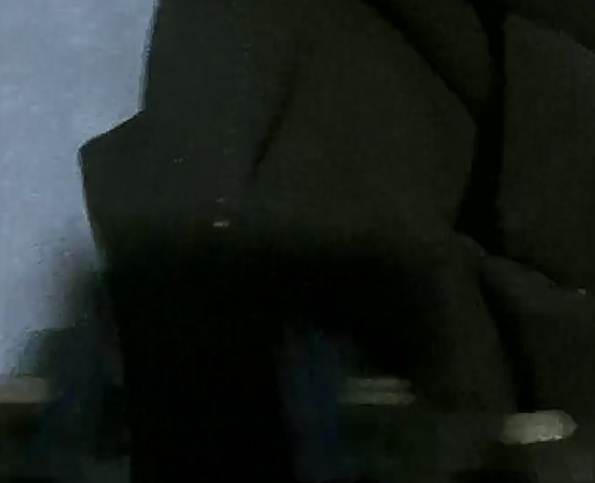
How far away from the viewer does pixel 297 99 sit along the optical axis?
0.525 ft

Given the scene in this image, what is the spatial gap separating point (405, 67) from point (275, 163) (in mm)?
61

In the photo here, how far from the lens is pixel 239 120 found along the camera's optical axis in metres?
0.148

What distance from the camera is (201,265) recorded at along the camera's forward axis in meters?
0.132

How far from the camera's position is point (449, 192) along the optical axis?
0.167 metres

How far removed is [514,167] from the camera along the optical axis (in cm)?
17.2

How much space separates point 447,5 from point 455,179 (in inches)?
2.55

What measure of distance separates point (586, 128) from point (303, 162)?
9.7 cm

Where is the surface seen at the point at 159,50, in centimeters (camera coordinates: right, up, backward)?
(-4.0, 5.6, -15.0)

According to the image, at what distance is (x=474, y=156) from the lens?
6.84 inches

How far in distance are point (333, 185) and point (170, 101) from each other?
0.051 meters

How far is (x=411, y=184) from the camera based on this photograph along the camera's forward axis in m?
0.162

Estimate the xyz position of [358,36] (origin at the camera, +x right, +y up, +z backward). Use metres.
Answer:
(0.022, 0.067, -0.174)

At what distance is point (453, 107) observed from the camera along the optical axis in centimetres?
17.6

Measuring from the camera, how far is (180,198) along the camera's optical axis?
0.449 ft

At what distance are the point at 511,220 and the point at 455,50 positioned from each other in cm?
6.1

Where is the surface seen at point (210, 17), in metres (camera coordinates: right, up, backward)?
(-0.025, 0.068, -0.155)

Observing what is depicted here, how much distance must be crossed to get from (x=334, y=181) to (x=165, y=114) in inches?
1.99
